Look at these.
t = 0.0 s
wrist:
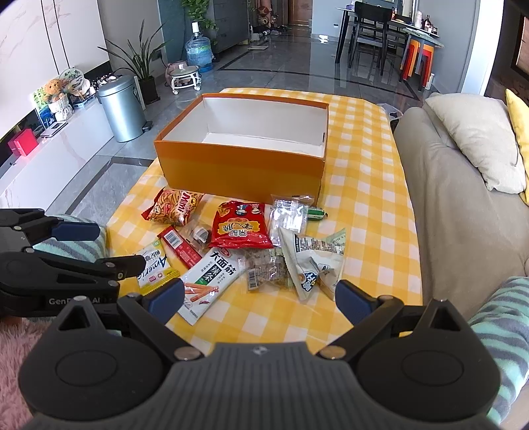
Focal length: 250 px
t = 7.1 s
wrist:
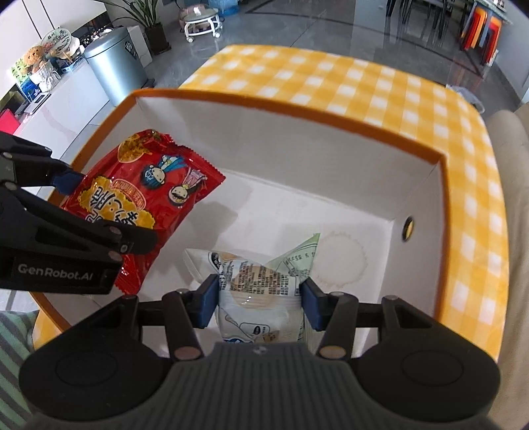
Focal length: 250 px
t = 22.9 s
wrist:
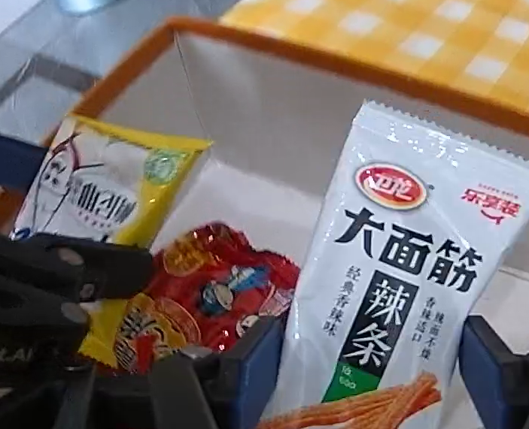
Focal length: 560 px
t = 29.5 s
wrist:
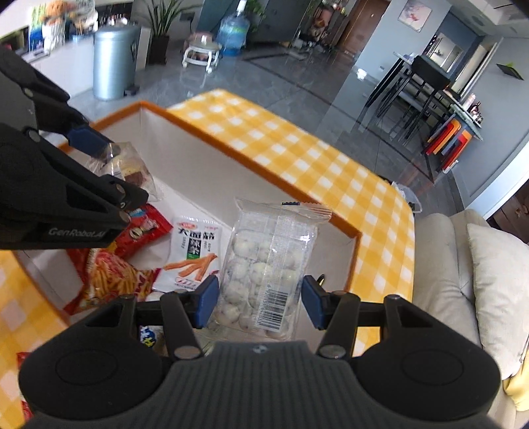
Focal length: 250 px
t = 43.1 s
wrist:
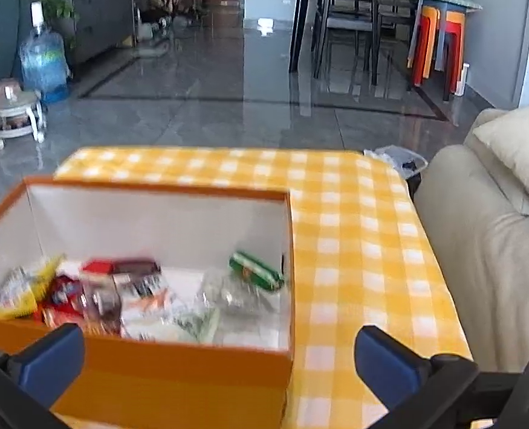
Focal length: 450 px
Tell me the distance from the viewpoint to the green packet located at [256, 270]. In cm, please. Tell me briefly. 42.8 centimetres, roughly.
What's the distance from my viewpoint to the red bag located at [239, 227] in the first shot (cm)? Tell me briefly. About 36.6 centimetres.
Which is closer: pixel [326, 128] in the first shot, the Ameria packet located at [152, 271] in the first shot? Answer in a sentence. The Ameria packet located at [152, 271] in the first shot is nearer the lens.
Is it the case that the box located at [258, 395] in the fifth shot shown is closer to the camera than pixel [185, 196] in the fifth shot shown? Yes.
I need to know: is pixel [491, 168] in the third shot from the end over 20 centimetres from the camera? No.
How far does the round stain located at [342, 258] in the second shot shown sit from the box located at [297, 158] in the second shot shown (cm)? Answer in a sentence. It comes to 10.2 centimetres.
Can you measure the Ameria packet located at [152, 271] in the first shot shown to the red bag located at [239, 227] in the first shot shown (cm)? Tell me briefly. Close to 15.0 centimetres.
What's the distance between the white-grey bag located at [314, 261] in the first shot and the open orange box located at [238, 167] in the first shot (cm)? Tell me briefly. ~19.3 centimetres
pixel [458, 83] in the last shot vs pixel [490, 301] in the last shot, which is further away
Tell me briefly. Looks like pixel [458, 83] in the last shot.
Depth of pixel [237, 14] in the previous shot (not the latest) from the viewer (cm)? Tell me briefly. 157.1 centimetres or so.
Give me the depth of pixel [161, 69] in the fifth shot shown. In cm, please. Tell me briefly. Estimated at 286.4 centimetres.
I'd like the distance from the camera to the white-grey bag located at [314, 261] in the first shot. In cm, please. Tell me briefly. Roughly 29.4 centimetres.
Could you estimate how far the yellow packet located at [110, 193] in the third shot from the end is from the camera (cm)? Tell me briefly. Roughly 18.6 centimetres.
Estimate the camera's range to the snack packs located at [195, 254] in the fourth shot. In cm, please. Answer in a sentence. The camera is 24.7 centimetres from the snack packs located at [195, 254] in the fourth shot.
